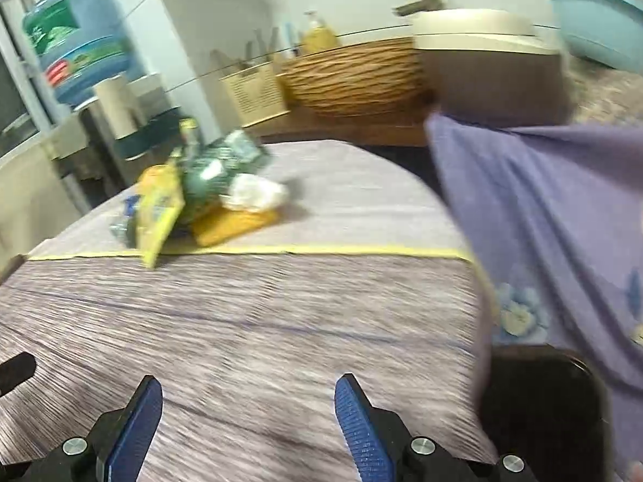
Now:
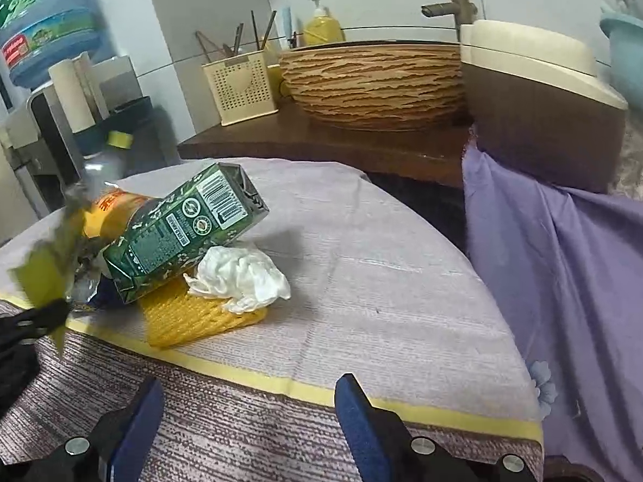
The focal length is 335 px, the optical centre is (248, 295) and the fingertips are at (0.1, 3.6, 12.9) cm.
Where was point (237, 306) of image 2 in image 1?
[255, 209]
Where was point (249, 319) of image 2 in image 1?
[266, 222]
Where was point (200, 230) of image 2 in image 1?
[230, 165]
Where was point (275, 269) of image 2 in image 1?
[280, 186]
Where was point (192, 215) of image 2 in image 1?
[223, 157]
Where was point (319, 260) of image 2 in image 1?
[315, 194]
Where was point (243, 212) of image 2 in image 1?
[255, 152]
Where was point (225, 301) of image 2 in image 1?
[247, 208]
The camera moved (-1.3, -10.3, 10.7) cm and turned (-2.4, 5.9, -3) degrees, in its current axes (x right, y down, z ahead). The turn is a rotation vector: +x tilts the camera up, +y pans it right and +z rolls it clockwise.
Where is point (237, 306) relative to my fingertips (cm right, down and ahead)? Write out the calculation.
Match in image 1: (255, 209)
Lens distortion: small
With the camera's turn undone = (255, 209) rotated by (2.4, -5.9, 3) degrees = (225, 193)
Parallax in y = 193 - 306 = -113 px
Pixels from centre = 193 - 295 = -102 px
Depth = (focal length * move down - pixels from centre * move ahead) / parallax = (335 * (-10.3) - (-102) * 10.7) / (-113) = (-3450.5 - (-1091.4)) / (-113) = -2359.1 / (-113) = 20.9 cm
Right of the camera = (x - centre x) * depth / focal length = (237 - 248) * 20.9 / 335 = -0.7 cm
Down from the camera = (y - centre y) * depth / focal length = (306 - 295) * 20.9 / 335 = 0.7 cm
From the fingertips = (right, down, depth) - fingertips = (-0.7, 0.7, 20.9) - (0.1, 3.6, 12.9) = (-0.8, -2.9, 8.0) cm
Between the fingers? no
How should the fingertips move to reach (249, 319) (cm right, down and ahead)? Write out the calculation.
Match in image 1: (266, 222)
Lens distortion: small
With the camera's turn undone = (266, 222) rotated by (2.4, -5.9, 3) degrees = (236, 207)
Parallax in y = 207 - 319 = -112 px
Pixels from centre = 207 - 295 = -88 px
Depth = (focal length * move down - pixels from centre * move ahead) / parallax = (335 * (-10.3) - (-88) * 10.7) / (-112) = (-3450.5 - (-941.6)) / (-112) = -2508.9 / (-112) = 22.4 cm
Right of the camera = (x - centre x) * depth / focal length = (249 - 248) * 22.4 / 335 = 0.1 cm
Down from the camera = (y - centre y) * depth / focal length = (319 - 295) * 22.4 / 335 = 1.6 cm
From the fingertips = (right, down, depth) - fingertips = (0.1, 1.6, 22.4) - (0.1, 3.6, 12.9) = (0.0, -2.0, 9.5) cm
Between the fingers? no
